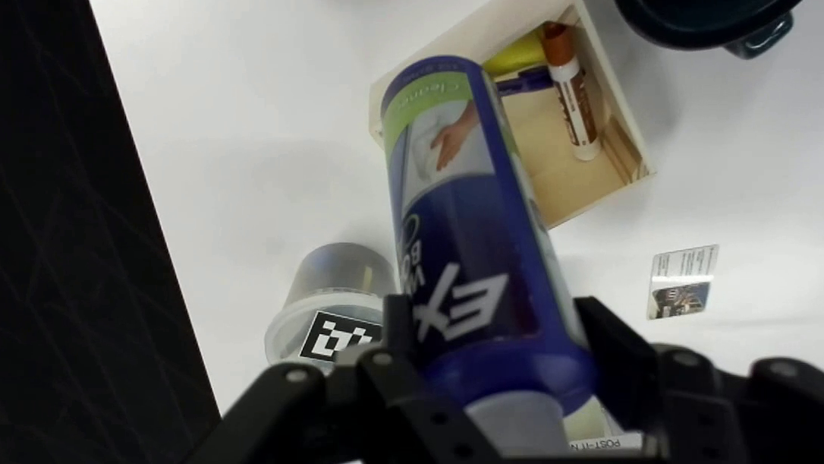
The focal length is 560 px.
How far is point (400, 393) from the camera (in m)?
0.110
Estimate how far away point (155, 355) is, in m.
1.715
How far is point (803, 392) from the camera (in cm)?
10.9
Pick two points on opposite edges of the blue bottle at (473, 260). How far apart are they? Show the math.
Physical size: about 4.4 cm
Edges: (403, 285), (547, 235)
Size in the image = sqrt((547 - 403)^2 + (285 - 235)^2) = 152 px
